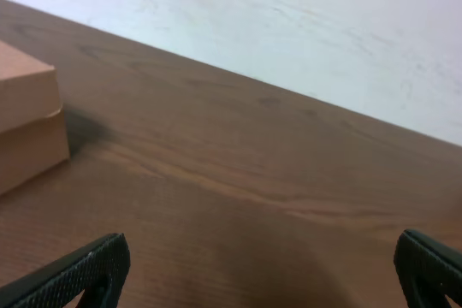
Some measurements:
The box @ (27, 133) has a depth from the camera of 22.8 cm.
To line up with the box, the gripper must shift left.
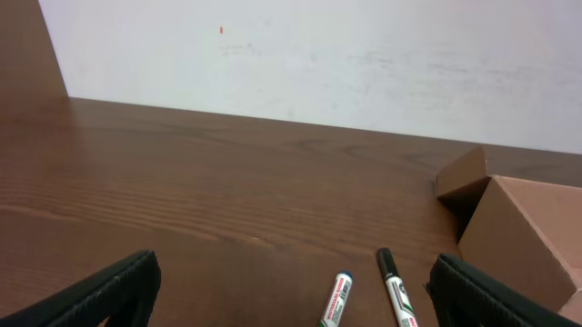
The black cap has a depth from the camera of 29.1 cm.
To line up with the black cap, the gripper must shift right.
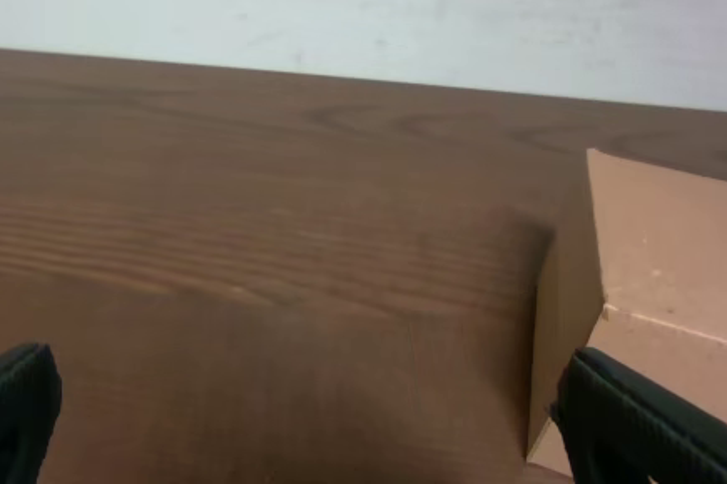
The box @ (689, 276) has a depth from the camera of 20.7 cm.
To line up with the box, the gripper must shift right.
